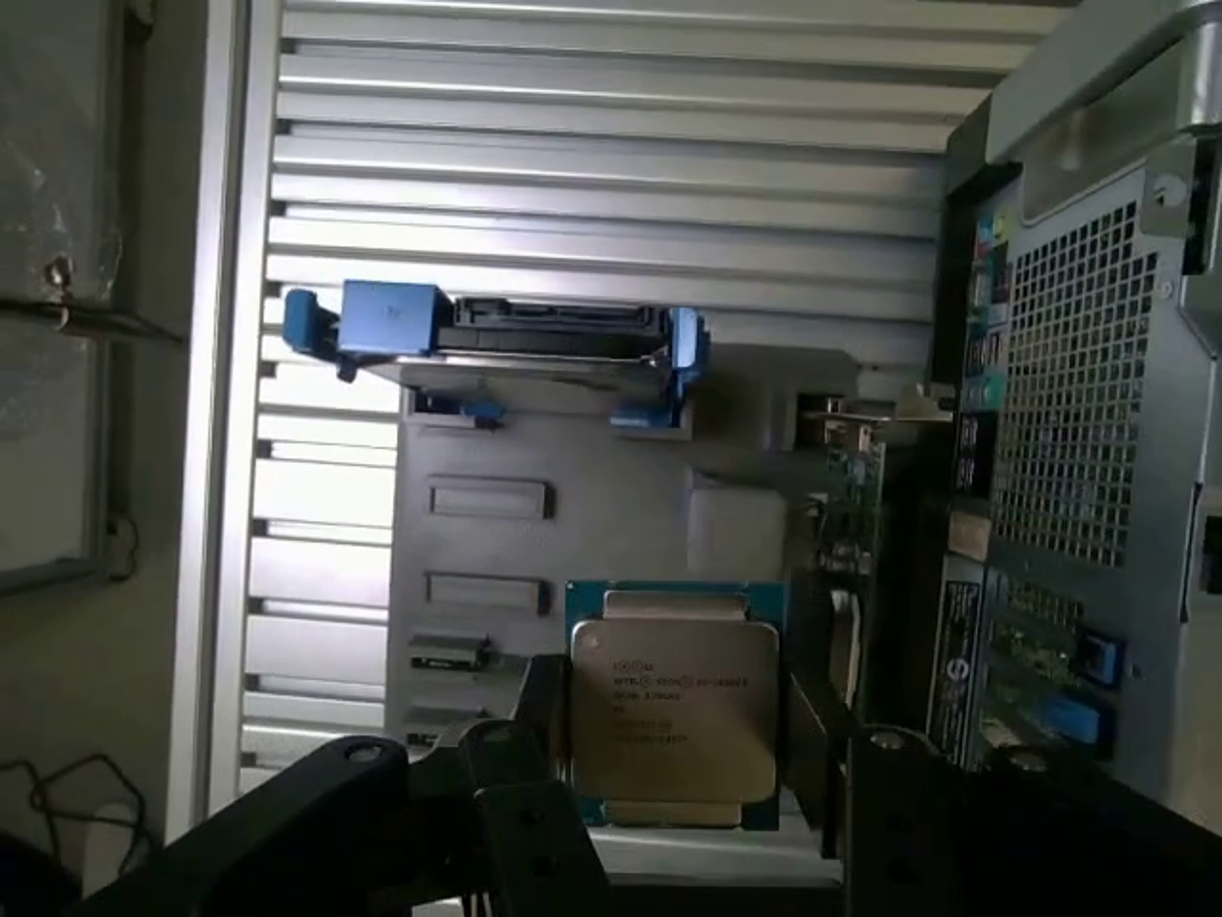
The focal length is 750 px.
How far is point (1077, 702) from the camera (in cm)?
23.1
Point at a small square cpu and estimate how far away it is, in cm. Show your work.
Location: (676, 660)
Edge pixels: (675, 583), (675, 824)
Size in pixels = 824 - 583 = 241 px
Physical size ≈ 4.4 cm
Distance from the camera = focal length × physical size / size in pixels = 750 × 4.4 / 241 = 13.7 cm
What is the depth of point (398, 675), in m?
0.367
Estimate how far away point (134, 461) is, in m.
1.224
